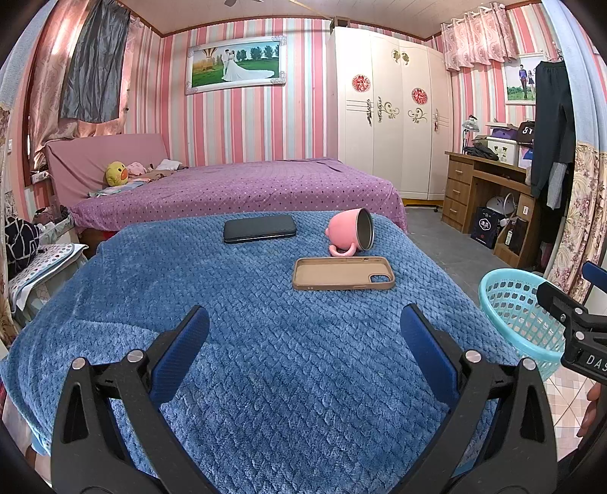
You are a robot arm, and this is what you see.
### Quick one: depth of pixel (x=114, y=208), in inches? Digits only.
40.5

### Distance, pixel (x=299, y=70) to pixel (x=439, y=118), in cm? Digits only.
189.4

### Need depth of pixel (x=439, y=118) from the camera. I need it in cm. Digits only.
226.6

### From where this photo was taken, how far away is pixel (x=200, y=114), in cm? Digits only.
255.2

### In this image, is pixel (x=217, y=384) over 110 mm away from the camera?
yep

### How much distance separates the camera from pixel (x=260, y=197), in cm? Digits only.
109.6

